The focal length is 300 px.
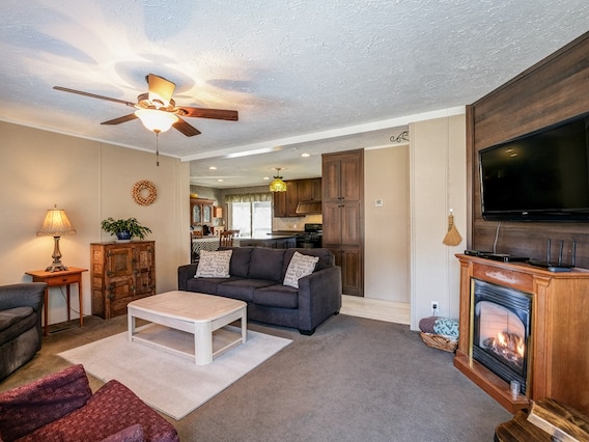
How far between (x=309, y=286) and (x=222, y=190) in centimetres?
804

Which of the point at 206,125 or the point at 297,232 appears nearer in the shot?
the point at 206,125

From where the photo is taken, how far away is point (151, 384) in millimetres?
2384

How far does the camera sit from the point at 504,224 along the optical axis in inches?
105

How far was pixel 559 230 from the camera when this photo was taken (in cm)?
213

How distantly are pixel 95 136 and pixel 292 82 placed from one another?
3197 mm

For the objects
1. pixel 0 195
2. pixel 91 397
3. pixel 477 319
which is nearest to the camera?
pixel 91 397

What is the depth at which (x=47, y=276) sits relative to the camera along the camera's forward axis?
3.46 meters

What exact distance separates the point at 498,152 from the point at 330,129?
6.59 feet

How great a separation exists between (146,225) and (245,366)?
3345mm

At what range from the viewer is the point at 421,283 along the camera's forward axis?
3408 mm

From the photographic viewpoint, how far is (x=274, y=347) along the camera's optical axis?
3.04 metres

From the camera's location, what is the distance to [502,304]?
225 cm

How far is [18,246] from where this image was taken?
11.8 ft

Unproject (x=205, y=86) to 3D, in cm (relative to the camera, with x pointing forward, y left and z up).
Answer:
(262, 77, 117)

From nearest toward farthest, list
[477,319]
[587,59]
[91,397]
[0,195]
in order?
[91,397], [587,59], [477,319], [0,195]

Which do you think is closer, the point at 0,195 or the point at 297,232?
the point at 0,195

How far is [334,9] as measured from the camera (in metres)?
1.68

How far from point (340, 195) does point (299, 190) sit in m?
3.22

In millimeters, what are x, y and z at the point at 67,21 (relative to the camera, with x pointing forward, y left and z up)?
(1762, 1314, 1159)

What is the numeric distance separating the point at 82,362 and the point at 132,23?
280 cm

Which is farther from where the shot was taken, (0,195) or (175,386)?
(0,195)

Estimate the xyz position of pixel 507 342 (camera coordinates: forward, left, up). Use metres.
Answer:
(2.24, -1.62, -0.92)
